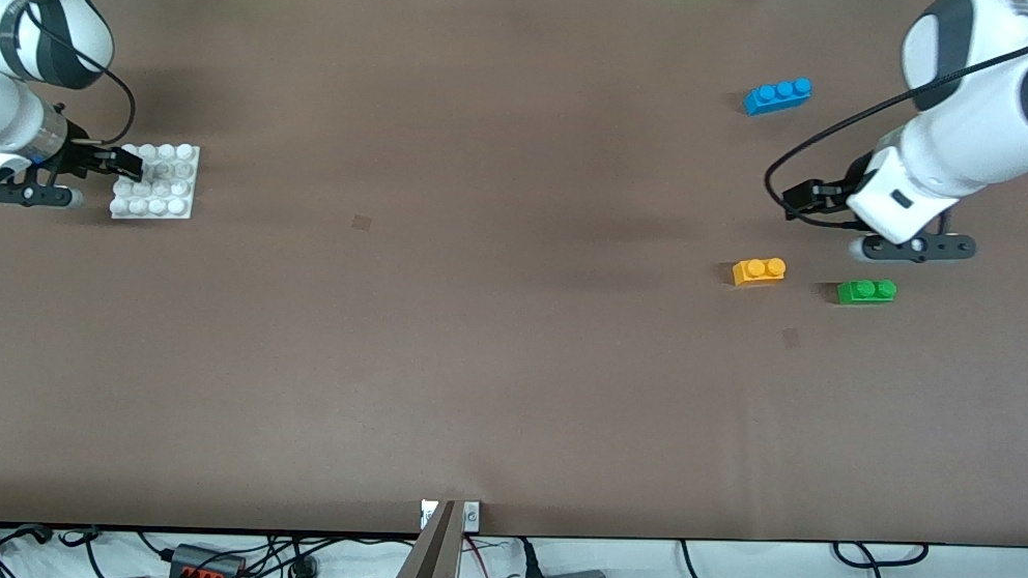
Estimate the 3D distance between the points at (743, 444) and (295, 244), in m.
0.75
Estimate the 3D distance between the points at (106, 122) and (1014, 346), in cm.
151.7
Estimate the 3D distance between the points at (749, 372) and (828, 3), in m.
0.71
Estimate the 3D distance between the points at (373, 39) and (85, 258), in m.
0.61
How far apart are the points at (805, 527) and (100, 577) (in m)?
1.00
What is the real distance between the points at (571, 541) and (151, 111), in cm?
97.2
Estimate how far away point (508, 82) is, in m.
1.20
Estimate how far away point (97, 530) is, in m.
0.96
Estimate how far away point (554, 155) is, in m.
1.15
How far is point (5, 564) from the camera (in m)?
0.95
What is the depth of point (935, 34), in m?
0.60
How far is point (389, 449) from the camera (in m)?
1.00
